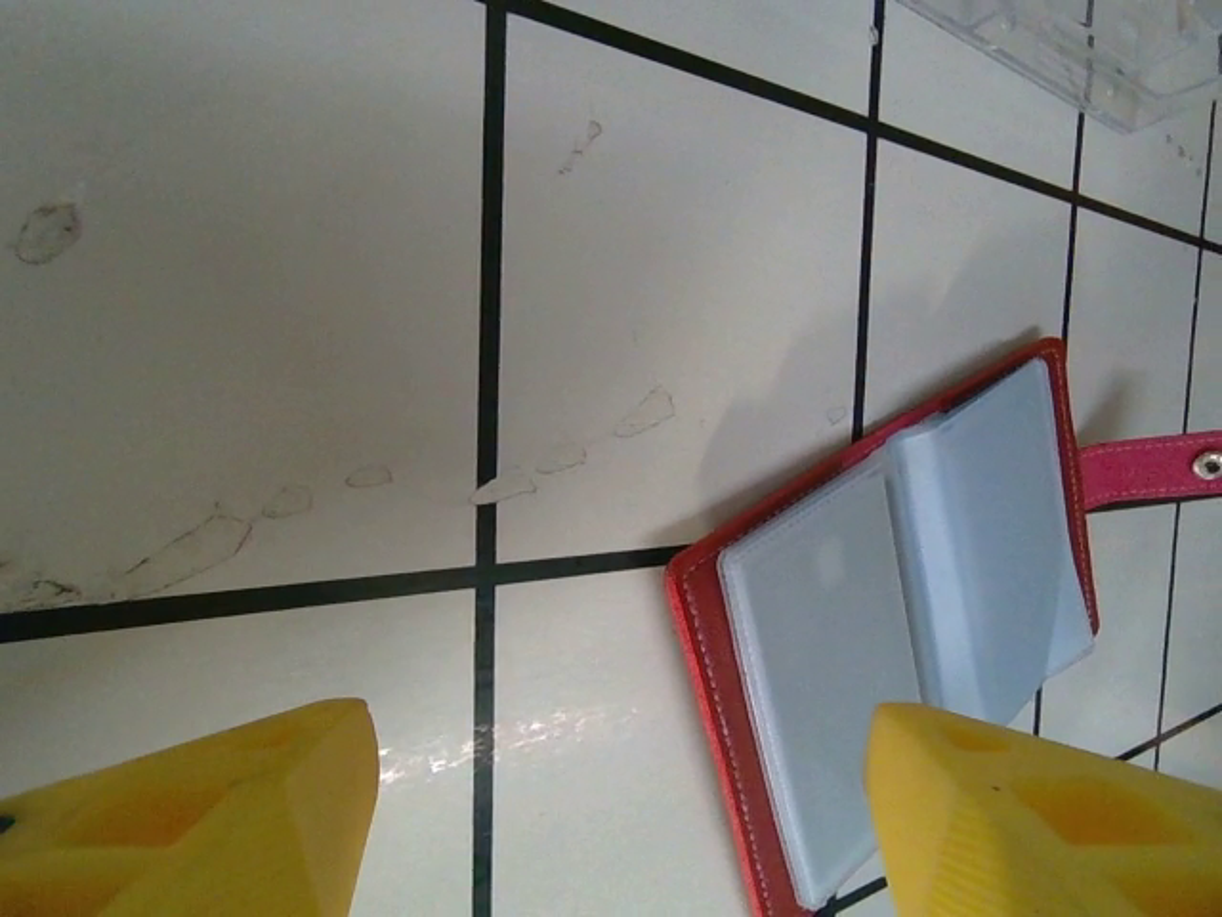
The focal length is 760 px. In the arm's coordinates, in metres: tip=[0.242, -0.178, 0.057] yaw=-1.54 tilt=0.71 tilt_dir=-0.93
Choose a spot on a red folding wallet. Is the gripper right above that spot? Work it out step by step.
Red folding wallet: at (1173, 467)
Going straight down, the gripper lands at: (459, 640)
Offset right in the image ~ 0.231 m
Offset up in the image ~ 0.021 m
Image right, in the arm's axes = (cos(yaw), sin(yaw)) = (cos(-1.54), sin(-1.54)) = (0.031, -1.000)
Image up, in the arm's axes = (-sin(yaw), cos(yaw)) = (1.000, 0.031)
Move = offset right * image right + offset up * image up = 0.231 * (0.031, -1.000) + 0.021 * (1.000, 0.031) = (0.028, -0.230) m
Goal = tip + move = (0.242, -0.178) + (0.028, -0.230) = (0.270, -0.408) m
Distance to move = sqrt(0.028**2 + (-0.230)**2) = 0.232 m
Lined up (within 0.02 m)? 0.232 >= 0.02, so no
